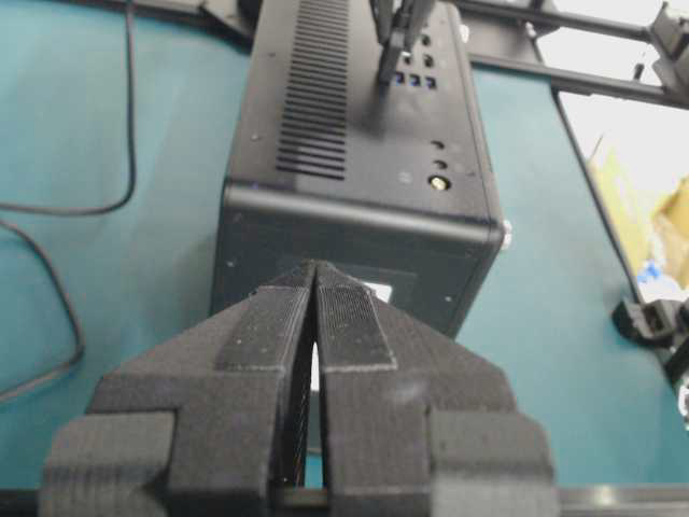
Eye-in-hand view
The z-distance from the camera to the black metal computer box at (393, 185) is 0.29 m.
